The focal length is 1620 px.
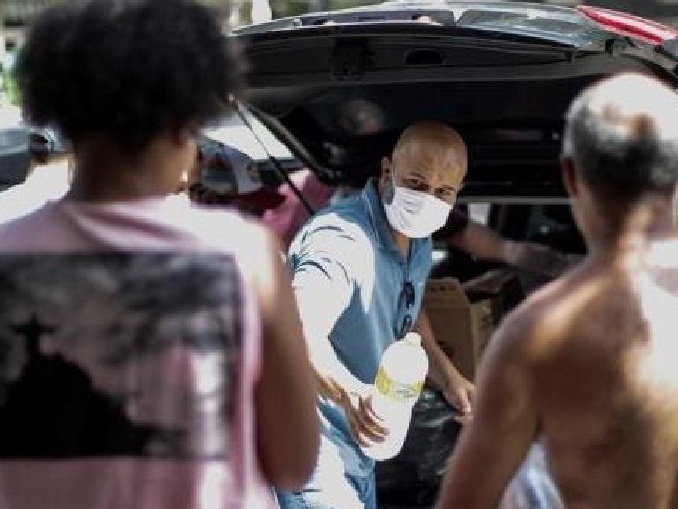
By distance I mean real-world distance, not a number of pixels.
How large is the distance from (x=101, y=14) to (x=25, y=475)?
690 mm

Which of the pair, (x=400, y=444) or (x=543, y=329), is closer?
(x=543, y=329)

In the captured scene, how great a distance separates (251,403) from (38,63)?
1.98 feet

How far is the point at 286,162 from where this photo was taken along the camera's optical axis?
257 inches

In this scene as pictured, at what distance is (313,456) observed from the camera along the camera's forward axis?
248 cm

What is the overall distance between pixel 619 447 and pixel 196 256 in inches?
28.9

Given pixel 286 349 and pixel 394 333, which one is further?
pixel 394 333

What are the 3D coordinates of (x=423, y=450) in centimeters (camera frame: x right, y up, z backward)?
(30, -68, -566)

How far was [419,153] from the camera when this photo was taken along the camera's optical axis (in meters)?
4.46

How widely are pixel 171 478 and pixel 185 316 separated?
0.76ft

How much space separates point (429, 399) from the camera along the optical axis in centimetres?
589

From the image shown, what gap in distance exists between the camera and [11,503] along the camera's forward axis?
7.89 ft

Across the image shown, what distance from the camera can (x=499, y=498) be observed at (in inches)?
103

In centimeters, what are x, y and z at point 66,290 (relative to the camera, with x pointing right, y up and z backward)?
(-40, -5, -236)

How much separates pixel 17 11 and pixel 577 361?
15663 mm

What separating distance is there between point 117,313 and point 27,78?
404 mm

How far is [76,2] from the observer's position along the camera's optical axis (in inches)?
97.7

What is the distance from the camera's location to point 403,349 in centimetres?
385

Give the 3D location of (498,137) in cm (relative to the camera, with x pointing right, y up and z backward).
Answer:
(55, 40, -556)

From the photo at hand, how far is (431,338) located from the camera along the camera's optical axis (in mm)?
4716

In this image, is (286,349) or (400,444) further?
(400,444)
